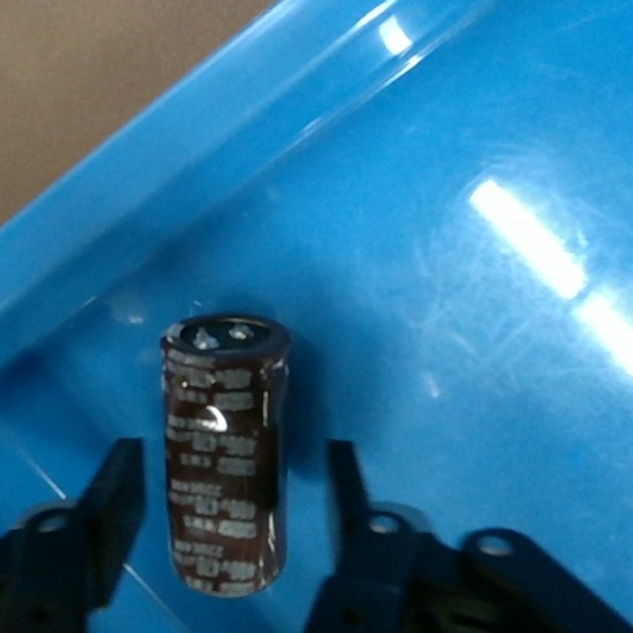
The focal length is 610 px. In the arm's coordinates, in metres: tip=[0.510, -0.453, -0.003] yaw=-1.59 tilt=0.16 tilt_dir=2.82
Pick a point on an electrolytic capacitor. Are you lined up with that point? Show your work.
Electrolytic capacitor: at (223, 470)
Going straight down, the gripper lands at: (233, 493)
Error right in the image: about 0.002 m
Error up in the image: about 0.024 m
Image right, in the arm's axes = (cos(yaw), sin(yaw)) = (cos(-1.59), sin(-1.59)) = (-0.019, -1.000)
Image up, in the arm's axes = (-sin(yaw), cos(yaw)) = (1.000, -0.019)
Move = error right * image right + error up * image up = 0.002 * (-0.019, -1.000) + 0.024 * (1.000, -0.019) = (0.024, -0.002) m
New position = tip + move = (0.510, -0.453) + (0.024, -0.002) = (0.534, -0.455) m
Distance to move = sqrt(0.024^2 + (-0.002)^2) = 0.024 m
Lined up (within 0.02 m)? 0.024 >= 0.02, so no
